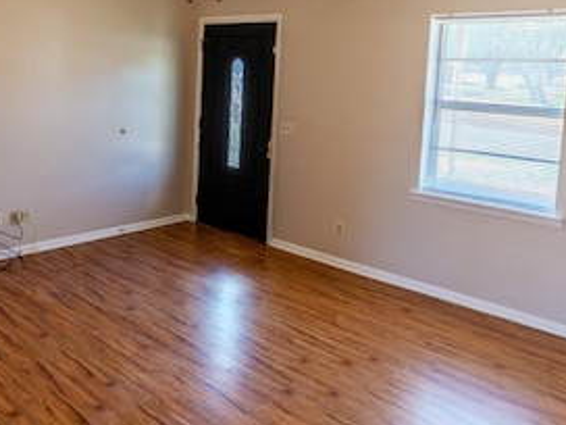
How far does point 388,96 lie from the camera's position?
4590 millimetres

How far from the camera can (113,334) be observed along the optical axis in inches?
139

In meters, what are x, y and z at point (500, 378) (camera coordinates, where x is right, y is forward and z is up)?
(1.12, 3.62, -0.86)

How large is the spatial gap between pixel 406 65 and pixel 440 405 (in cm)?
237

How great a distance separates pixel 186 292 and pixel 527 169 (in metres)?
2.47

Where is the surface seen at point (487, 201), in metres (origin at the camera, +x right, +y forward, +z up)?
(1.37, 4.40, 0.12)

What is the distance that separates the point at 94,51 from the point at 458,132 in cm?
302

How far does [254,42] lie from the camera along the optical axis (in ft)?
17.3

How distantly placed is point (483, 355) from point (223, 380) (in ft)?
5.24

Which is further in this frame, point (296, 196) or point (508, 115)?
point (296, 196)

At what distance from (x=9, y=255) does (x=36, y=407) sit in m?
2.16

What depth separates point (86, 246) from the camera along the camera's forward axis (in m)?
5.02

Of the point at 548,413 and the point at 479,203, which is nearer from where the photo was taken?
the point at 548,413

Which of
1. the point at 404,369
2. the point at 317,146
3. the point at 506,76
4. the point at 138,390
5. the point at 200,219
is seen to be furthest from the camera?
the point at 200,219

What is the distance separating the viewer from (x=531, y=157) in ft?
13.8

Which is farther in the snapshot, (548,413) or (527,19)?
(527,19)

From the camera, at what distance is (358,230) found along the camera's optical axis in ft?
16.2

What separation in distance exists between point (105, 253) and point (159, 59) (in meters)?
1.92

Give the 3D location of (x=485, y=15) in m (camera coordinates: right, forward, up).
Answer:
(1.35, 4.12, 1.36)

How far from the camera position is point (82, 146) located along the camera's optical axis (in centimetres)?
491

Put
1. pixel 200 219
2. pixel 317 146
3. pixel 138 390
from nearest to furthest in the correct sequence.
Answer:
pixel 138 390 → pixel 317 146 → pixel 200 219

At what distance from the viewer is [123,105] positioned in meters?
5.16

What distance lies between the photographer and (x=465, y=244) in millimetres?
4490
